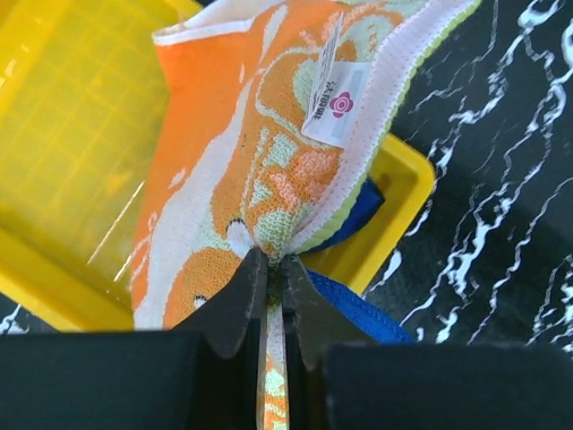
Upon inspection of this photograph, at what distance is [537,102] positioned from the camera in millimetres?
372

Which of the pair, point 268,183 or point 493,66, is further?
point 493,66

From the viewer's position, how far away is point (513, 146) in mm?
373

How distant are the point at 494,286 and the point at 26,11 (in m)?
0.46

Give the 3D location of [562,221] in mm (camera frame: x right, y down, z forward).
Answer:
(236, 5, 377)

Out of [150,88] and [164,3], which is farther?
[150,88]

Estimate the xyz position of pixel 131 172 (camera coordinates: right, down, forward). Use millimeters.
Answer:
(-129, -35, 365)

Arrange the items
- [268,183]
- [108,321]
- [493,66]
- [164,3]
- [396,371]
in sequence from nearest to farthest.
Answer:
[396,371] < [268,183] < [164,3] < [108,321] < [493,66]

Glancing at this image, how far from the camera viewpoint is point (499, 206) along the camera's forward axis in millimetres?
375

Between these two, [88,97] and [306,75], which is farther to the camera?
[88,97]

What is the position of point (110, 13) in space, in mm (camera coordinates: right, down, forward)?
(-146, -167, 358)

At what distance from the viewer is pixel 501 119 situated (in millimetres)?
372

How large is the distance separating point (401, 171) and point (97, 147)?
24.6 cm

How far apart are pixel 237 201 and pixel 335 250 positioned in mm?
233

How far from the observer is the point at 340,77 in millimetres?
131

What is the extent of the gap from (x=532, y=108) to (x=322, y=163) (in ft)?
1.06

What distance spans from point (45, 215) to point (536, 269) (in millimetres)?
418

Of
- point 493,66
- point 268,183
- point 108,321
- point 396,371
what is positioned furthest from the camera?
point 493,66

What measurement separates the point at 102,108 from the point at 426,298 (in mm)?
315

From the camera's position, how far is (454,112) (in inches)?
14.60

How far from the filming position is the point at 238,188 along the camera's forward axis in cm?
14.3

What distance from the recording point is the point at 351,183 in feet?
0.40

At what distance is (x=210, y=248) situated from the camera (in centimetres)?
15.2
